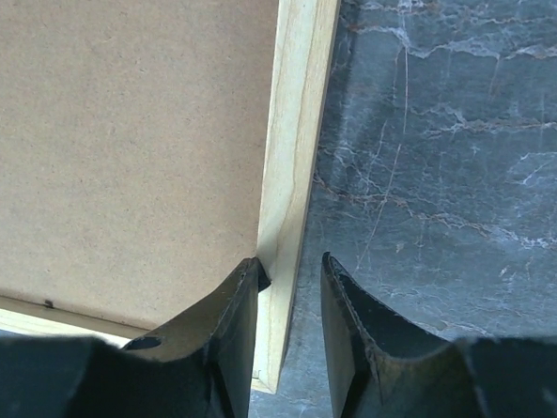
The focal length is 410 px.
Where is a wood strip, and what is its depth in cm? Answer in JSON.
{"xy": [294, 55], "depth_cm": 12.0}
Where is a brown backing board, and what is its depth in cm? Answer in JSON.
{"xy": [84, 98], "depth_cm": 14.1}
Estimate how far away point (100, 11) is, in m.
0.126
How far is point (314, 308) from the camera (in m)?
0.176
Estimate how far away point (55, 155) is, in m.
0.155
